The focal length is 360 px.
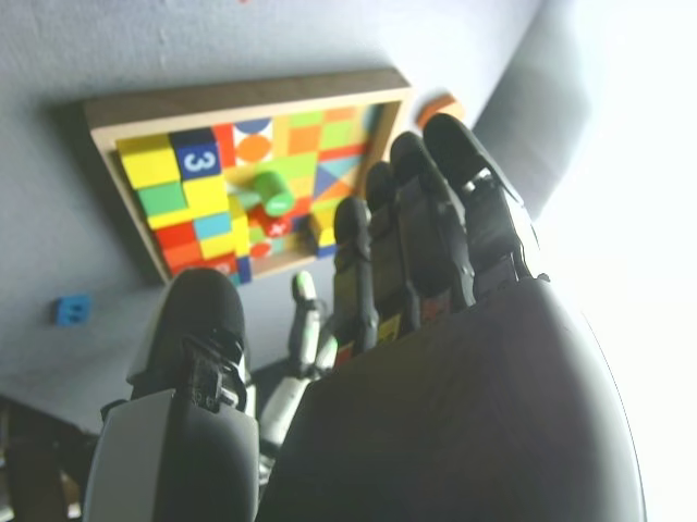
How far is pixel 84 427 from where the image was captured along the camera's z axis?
1.695 ft

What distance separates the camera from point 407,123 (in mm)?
365

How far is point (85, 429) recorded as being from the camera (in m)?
0.519

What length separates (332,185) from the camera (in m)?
0.369

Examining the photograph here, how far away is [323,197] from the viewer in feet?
1.241

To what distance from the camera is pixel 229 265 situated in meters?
0.366
